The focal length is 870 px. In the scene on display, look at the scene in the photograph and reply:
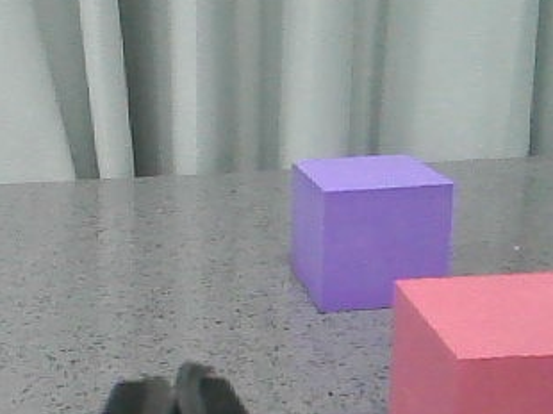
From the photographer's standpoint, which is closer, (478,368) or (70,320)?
(478,368)

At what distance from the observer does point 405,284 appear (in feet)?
0.973

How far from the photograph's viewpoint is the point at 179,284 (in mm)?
450

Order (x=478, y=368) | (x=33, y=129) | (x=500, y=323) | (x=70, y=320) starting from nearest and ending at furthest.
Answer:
1. (x=478, y=368)
2. (x=500, y=323)
3. (x=70, y=320)
4. (x=33, y=129)

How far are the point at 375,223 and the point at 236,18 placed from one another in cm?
30.6

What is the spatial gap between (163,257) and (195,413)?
1.270ft

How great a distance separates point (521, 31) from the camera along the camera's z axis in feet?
2.247

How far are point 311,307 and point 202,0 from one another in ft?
0.966

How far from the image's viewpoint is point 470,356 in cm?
24.6

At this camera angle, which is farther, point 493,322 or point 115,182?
point 115,182

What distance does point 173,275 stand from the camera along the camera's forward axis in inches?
18.15

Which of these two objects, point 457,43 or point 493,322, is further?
point 457,43

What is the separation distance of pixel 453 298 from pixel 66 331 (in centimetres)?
18.9

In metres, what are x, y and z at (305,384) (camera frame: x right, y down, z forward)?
(0.012, 0.070, 0.349)

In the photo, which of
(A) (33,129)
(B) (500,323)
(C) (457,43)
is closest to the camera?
(B) (500,323)

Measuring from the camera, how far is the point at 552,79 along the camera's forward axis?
0.721 metres

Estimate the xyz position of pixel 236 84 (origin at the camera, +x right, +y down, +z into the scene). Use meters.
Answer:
(-0.031, -0.094, 0.680)

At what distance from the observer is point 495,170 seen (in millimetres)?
671

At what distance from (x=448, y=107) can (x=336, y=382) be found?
39.4cm

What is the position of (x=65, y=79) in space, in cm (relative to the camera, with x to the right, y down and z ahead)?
(-15.8, -9.6, 64.5)

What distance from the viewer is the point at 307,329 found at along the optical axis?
1.309 feet

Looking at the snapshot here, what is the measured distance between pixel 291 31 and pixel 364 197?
0.952 feet

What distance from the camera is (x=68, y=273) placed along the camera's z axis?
46.3 cm
